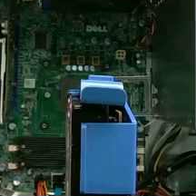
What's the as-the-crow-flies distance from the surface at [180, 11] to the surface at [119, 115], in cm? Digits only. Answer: 24.1
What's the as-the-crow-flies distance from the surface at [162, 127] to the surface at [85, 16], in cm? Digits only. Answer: 16.9
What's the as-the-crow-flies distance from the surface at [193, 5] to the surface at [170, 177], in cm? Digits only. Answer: 23.1
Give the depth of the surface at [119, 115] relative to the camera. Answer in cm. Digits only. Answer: 13.7
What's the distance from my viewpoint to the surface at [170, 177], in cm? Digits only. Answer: 46.2
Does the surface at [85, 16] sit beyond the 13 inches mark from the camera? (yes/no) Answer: Yes.
